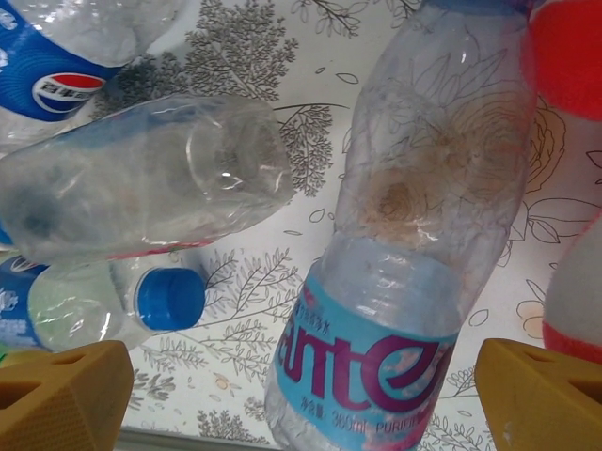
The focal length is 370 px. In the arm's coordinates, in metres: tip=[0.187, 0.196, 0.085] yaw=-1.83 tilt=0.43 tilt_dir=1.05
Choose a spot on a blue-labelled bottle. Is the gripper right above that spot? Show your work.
Blue-labelled bottle: at (369, 387)
Going straight down, the gripper lands at: (308, 353)
Error right in the picture ≈ 0.016 m
Error up in the picture ≈ -0.003 m
Picture right, in the arm's axes = (cos(yaw), sin(yaw)) = (cos(-1.83), sin(-1.83)) = (-0.256, -0.967)
Picture up, in the arm's axes = (-sin(yaw), cos(yaw)) = (0.967, -0.256)
Move = error right × picture right + error up × picture up = 0.016 × (-0.256, -0.967) + (-0.003) × (0.967, -0.256) = (-0.007, -0.015) m
Goal = tip + move = (0.187, 0.196) + (-0.007, -0.015) = (0.180, 0.181) m
Length of the move = √((-0.007)² + (-0.015)²) = 0.017 m
Lined up (within 0.02 m)? 0.017 < 0.02, so yes
